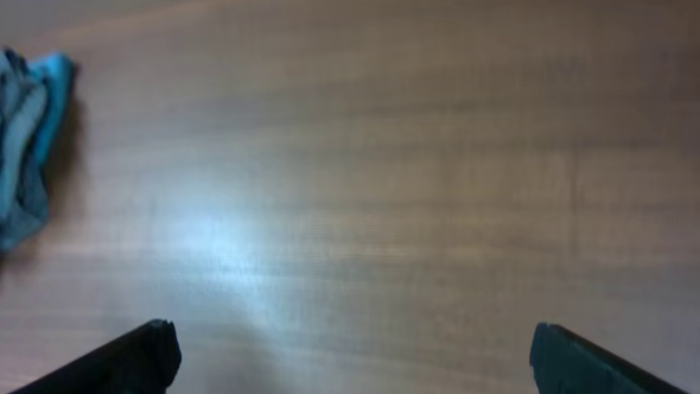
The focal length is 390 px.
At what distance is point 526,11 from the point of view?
1.286ft

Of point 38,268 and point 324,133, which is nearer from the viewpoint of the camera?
point 324,133

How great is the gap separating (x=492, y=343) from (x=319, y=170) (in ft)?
0.742

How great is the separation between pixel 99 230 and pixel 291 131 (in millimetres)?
263

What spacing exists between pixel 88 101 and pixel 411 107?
46.4cm

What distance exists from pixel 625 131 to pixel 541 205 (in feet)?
0.321

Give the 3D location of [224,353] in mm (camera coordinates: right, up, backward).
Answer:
(-118, -147, -362)

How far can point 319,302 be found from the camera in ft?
1.156

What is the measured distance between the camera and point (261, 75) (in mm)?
468

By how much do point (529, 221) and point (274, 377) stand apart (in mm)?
261

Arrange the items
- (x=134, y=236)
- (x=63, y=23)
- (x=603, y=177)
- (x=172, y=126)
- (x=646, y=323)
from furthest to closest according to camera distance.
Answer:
(x=63, y=23) > (x=172, y=126) > (x=134, y=236) > (x=603, y=177) > (x=646, y=323)

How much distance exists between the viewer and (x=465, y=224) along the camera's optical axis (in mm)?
338

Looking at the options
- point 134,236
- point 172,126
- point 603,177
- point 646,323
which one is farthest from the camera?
point 172,126

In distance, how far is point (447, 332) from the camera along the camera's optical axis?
313 millimetres

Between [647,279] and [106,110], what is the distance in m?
0.637

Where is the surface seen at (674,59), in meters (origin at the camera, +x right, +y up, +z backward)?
(0.286, 0.121, -0.333)

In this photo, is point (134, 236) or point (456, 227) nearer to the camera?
point (456, 227)

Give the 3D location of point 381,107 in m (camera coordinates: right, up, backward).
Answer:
(0.033, 0.094, -0.403)

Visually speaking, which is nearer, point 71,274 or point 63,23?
point 71,274

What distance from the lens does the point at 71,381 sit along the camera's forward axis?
62 mm

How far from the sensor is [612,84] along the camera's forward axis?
1.120 ft

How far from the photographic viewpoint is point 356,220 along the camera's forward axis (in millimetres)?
369

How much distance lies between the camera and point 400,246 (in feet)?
1.143
